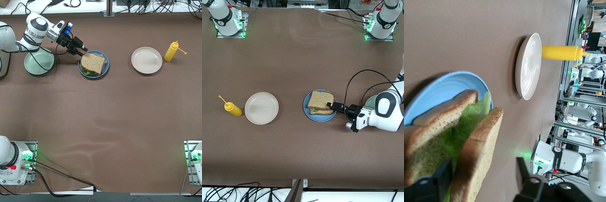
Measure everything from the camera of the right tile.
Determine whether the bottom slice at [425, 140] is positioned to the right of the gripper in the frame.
no
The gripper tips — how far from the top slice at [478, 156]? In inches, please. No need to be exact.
1
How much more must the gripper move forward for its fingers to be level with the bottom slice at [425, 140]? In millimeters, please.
21
